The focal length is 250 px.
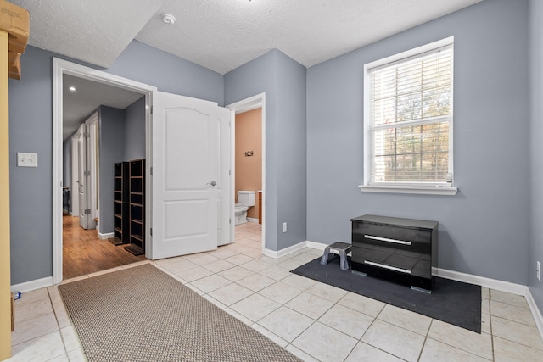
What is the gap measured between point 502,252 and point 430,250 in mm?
694

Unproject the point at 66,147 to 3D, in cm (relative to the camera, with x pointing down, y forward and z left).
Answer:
(-116, 860, 703)

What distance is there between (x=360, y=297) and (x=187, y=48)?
3.38 metres

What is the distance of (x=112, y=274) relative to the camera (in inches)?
105

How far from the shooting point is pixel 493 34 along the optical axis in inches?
90.0

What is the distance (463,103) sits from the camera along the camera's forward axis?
2.43m

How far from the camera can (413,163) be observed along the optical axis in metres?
2.80

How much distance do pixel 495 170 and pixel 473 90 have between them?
785 mm

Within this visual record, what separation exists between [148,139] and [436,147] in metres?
3.35

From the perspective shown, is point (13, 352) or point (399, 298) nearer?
point (13, 352)

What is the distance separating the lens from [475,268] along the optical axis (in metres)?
2.39

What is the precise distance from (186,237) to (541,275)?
3.33m

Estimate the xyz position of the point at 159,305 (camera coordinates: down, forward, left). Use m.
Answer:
(1.00, 2.00, 0.90)

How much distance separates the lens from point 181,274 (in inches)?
104

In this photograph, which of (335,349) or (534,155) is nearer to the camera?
(335,349)

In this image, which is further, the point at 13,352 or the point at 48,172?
the point at 48,172

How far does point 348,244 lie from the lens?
10.3 ft

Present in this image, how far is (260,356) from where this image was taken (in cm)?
143

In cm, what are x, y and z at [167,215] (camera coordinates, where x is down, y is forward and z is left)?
(44, 313, 130)

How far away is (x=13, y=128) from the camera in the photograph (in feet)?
7.30

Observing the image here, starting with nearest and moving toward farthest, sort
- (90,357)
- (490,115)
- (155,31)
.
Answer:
(90,357), (490,115), (155,31)

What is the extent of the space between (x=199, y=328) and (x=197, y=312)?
0.22 metres

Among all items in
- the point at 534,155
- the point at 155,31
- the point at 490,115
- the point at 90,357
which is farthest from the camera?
the point at 155,31
